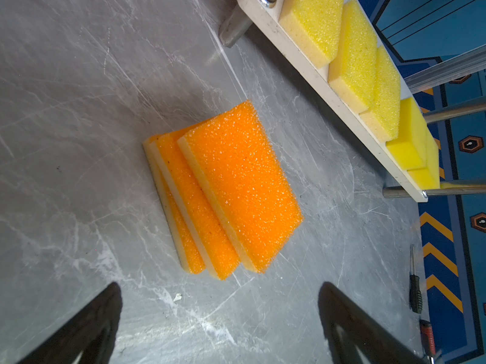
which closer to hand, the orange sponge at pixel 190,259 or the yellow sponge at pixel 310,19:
the orange sponge
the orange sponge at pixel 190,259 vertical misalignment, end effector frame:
down by 4.9 centimeters
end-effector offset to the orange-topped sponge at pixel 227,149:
right by 0.6 centimeters; up by 3.7 centimeters; forward by 8.5 centimeters
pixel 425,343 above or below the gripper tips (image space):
below
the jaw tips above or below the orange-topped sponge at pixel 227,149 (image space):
below
